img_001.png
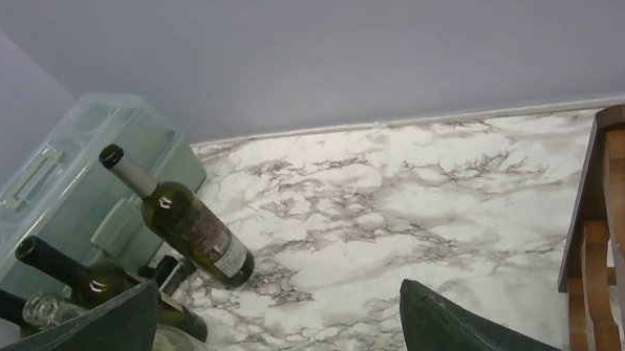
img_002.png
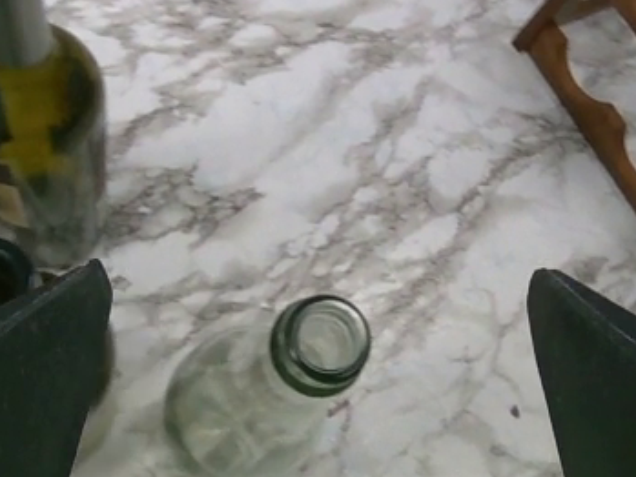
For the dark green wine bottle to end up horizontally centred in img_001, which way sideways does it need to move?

Right

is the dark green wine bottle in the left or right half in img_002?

Left

